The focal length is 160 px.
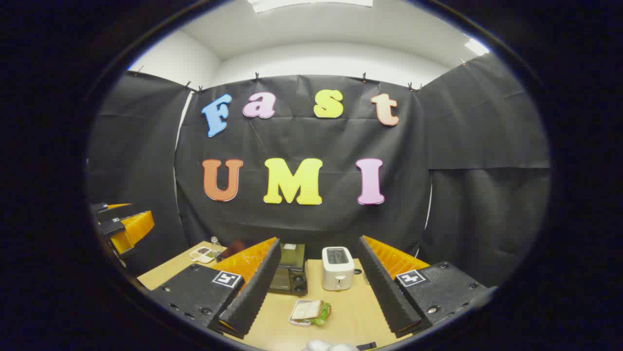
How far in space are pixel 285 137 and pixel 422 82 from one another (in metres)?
1.464

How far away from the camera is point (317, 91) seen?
93.6 cm

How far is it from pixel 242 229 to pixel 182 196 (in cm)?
50.8

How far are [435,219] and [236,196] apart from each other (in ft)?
4.171

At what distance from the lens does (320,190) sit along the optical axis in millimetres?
887

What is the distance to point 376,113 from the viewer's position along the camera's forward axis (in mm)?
913

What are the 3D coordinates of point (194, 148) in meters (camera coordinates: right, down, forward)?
(-0.818, -0.239, 0.816)

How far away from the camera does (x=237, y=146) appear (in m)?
0.919

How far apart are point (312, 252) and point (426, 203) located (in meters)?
0.814

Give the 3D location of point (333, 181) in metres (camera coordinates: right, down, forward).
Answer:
(0.113, 0.016, 0.888)

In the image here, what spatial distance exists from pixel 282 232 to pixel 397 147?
91.8 centimetres

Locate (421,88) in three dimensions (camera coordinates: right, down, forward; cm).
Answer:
(90.0, -84.8, 83.0)

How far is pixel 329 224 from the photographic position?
854 mm

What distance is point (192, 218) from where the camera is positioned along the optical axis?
810mm

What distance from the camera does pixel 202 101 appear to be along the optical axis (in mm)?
829

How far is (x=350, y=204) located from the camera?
2.814 ft

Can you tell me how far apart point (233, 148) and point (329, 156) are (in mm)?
634

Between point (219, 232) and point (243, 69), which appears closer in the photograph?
point (219, 232)

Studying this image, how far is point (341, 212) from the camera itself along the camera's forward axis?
85.7 centimetres
